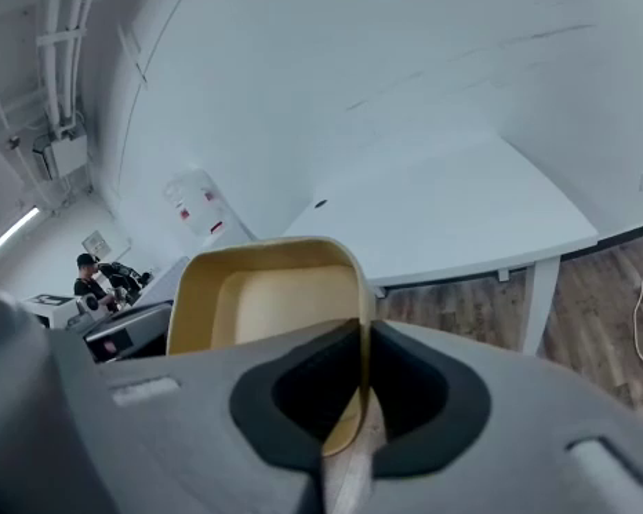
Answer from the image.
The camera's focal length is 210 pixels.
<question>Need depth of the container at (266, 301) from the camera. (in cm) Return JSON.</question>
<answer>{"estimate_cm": 17.1}</answer>
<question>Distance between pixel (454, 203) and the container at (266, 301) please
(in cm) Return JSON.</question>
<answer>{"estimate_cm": 47.2}</answer>
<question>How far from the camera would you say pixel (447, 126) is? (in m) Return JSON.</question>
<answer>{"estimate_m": 0.587}</answer>
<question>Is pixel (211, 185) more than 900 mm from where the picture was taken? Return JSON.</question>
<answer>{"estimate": true}</answer>
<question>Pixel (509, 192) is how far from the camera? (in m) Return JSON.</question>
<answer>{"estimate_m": 0.330}</answer>
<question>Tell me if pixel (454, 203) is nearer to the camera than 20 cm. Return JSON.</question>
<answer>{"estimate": false}</answer>
